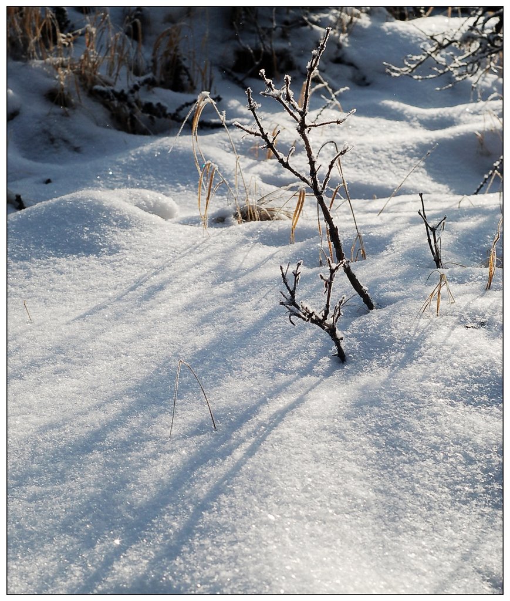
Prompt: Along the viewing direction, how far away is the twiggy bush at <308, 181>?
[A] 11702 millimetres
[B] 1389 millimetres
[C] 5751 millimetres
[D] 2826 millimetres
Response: B

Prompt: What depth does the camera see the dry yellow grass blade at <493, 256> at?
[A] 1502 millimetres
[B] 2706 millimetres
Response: A

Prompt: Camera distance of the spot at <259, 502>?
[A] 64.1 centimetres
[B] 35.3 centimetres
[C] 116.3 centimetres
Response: C

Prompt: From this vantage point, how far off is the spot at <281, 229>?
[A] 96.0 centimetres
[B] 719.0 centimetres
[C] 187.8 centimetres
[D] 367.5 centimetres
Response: C

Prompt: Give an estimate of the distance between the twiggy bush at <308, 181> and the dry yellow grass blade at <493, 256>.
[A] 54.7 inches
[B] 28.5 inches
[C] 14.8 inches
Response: C

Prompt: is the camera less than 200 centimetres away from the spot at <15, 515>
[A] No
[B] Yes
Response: B

